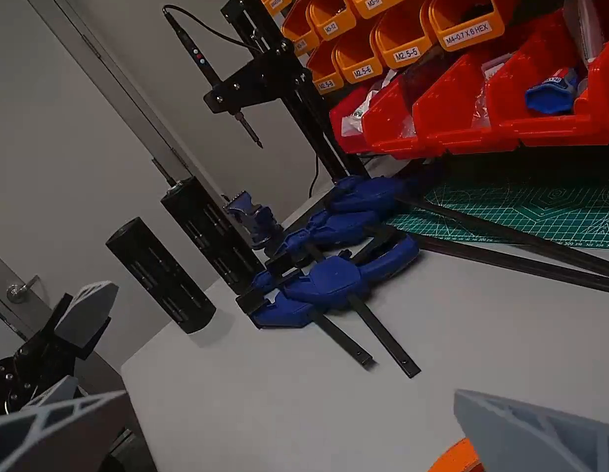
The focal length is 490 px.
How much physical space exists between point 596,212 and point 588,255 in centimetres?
7.1

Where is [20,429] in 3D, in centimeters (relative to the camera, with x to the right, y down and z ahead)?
(-5.0, 3.3, 7.7)

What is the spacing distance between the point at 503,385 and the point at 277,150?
1.353m

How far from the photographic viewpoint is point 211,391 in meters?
0.592

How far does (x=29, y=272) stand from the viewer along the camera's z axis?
2.077 m

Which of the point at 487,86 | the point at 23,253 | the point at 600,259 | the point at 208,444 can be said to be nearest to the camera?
the point at 600,259

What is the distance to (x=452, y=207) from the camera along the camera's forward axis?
2.008 ft

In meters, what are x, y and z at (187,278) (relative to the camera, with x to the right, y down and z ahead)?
(-0.186, 0.066, 0.756)

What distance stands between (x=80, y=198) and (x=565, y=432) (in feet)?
7.736

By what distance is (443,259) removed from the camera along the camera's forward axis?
53.4cm

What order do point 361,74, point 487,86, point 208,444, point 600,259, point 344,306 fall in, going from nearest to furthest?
point 600,259 < point 487,86 < point 208,444 < point 344,306 < point 361,74

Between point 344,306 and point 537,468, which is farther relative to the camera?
point 344,306

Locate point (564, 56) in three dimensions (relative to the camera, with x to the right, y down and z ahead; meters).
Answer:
(0.254, -0.177, 0.457)

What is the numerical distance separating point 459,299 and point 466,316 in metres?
0.030

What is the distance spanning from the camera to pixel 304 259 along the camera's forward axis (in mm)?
666

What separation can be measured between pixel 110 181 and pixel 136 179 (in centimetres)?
12.4

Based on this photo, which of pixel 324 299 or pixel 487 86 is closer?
pixel 487 86

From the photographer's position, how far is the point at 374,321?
0.495m

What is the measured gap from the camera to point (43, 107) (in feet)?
6.791

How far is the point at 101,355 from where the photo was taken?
2243 mm

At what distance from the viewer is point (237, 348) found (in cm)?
64.2

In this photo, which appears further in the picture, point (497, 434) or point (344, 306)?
point (344, 306)

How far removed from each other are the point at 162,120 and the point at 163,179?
0.924ft
